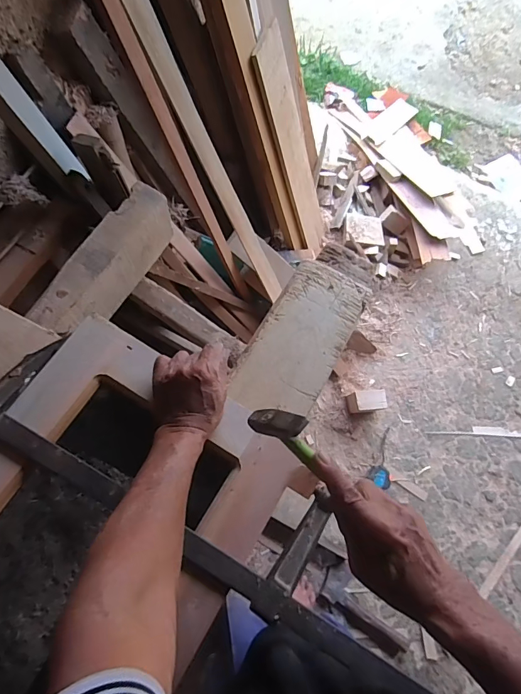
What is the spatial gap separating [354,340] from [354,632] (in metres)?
0.840

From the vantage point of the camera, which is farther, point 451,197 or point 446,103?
point 446,103

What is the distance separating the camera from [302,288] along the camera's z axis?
0.695 metres

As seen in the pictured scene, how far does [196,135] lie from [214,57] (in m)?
0.388

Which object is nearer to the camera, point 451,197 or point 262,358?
point 262,358

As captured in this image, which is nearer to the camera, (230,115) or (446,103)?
(230,115)

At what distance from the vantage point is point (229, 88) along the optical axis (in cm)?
94.8

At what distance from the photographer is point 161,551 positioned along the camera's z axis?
0.331 m

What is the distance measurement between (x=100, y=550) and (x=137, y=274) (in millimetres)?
558

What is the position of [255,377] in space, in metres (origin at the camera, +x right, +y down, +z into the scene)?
(-0.007, 0.049, 0.640)

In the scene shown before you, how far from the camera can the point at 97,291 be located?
0.682 meters

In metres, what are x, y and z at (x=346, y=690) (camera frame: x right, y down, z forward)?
(0.080, 0.321, 0.377)

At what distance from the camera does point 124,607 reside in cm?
27.9

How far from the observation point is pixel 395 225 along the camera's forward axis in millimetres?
1515

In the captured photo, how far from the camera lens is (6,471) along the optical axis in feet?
1.608

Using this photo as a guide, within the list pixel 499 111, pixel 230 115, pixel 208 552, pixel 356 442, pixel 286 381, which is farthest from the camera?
pixel 499 111

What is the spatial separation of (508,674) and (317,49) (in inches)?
93.15

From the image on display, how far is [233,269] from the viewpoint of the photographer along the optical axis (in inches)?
43.01

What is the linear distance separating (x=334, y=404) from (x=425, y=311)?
49.8cm

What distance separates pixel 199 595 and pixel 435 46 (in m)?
2.628

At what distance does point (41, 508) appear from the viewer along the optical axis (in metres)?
1.054

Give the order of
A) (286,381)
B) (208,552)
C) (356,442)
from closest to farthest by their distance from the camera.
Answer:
(208,552) < (286,381) < (356,442)

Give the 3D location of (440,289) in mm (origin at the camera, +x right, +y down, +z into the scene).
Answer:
(672, -215, 1510)
